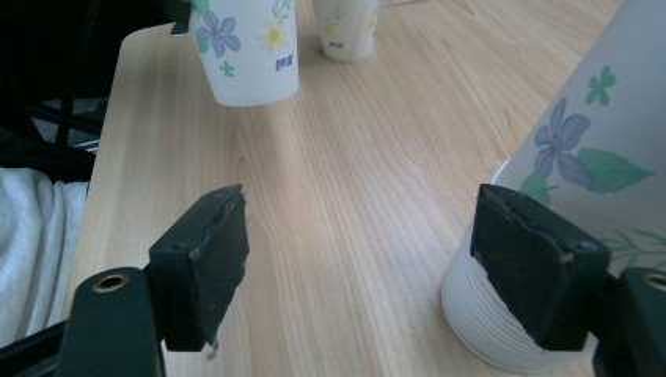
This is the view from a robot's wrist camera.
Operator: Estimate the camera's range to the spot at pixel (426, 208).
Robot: 239 mm.
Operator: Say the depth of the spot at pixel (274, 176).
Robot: 266 mm.
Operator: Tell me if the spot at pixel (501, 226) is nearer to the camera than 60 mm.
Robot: No.
